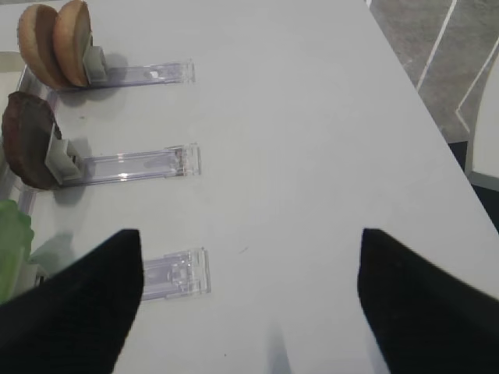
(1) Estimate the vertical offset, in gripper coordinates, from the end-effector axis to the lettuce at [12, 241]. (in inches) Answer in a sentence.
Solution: Move 3.2in down.
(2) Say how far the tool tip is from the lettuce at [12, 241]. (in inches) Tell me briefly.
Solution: 9.4in, roughly.
